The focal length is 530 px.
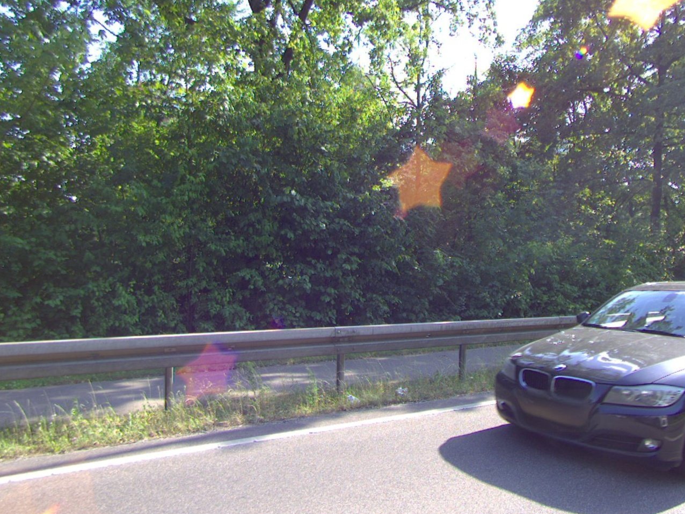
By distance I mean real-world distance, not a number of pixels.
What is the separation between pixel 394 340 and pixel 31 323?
5244 millimetres

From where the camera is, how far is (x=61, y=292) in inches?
325

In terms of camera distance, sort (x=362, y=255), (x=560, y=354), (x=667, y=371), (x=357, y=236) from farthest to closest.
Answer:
(x=362, y=255) → (x=357, y=236) → (x=560, y=354) → (x=667, y=371)

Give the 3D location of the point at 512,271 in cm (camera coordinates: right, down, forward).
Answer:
(431, 36, 1340)

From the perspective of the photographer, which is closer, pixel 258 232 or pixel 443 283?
pixel 258 232

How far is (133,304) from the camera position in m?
8.11

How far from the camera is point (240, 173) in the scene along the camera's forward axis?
392 inches

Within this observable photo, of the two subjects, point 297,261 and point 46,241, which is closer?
point 46,241

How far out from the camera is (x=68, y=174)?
8.93m

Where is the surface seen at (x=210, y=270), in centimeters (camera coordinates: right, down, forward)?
(-225, 23, 899)

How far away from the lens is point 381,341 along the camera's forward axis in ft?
21.2

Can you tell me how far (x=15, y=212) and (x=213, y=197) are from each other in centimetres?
297

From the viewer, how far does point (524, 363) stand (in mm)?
7880

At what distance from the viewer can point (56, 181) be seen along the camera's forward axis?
8.72 m

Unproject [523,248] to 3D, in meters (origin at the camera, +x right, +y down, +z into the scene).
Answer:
(5.09, -0.24, 14.95)

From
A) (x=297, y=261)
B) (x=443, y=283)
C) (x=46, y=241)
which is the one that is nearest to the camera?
(x=46, y=241)

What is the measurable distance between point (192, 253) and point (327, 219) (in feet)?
8.12

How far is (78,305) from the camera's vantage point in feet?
27.1

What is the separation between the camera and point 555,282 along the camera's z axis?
13.5 meters

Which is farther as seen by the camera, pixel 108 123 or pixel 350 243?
pixel 108 123

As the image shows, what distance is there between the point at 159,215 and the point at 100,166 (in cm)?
279

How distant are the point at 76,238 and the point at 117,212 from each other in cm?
76

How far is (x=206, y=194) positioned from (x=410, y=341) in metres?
4.11
